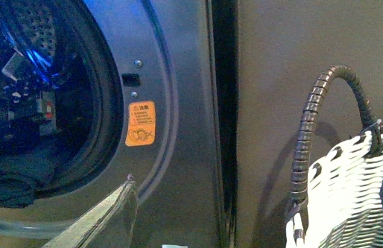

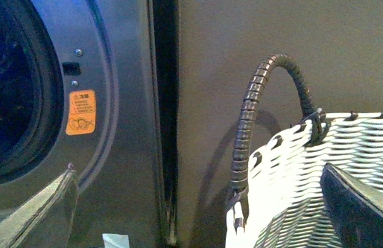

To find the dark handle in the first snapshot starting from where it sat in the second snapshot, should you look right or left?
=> right
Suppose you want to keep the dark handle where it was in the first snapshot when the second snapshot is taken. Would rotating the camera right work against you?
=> yes
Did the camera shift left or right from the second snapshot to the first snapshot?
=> left
